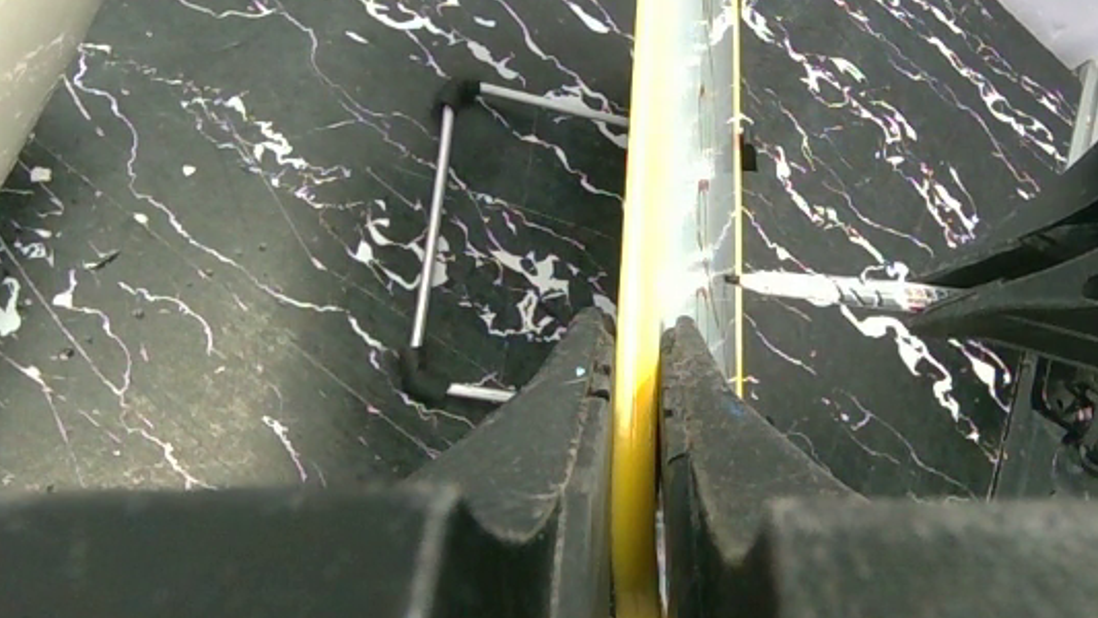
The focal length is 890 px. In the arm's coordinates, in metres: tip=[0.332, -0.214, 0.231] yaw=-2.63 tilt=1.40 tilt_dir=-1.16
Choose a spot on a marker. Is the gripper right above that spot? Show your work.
Marker: pixel (917, 293)
Where the gripper would land: (635, 331)
Gap right in the image ≈ 0.169 m
Gap up in the image ≈ 0.078 m
Image right, in the arm's axes = (cos(yaw), sin(yaw)) = (cos(-2.63), sin(-2.63)) = (-0.872, -0.490)
Image up, in the arm's axes = (-sin(yaw), cos(yaw)) = (0.490, -0.872)
Move = gap right × image right + gap up × image up = 0.169 × (-0.872, -0.490) + 0.078 × (0.490, -0.872) = (-0.109, -0.151) m
Goal = tip + move = (0.332, -0.214) + (-0.109, -0.151) = (0.223, -0.365) m
Length of the move = √((-0.109)² + (-0.151)²) = 0.186 m
Lined up (within 0.02 m)? 0.186 ≥ 0.02, so no
